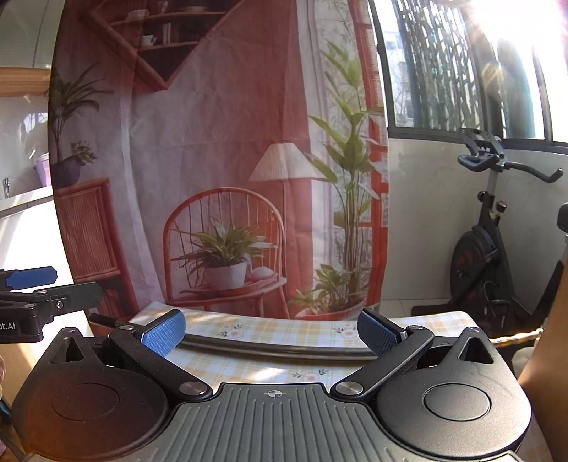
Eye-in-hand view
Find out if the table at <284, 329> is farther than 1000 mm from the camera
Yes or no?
no

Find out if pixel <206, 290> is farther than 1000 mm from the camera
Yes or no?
no

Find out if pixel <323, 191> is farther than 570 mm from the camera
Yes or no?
yes

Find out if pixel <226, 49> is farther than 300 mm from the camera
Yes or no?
yes

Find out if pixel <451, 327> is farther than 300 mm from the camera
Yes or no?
yes

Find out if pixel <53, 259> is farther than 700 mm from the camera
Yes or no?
yes

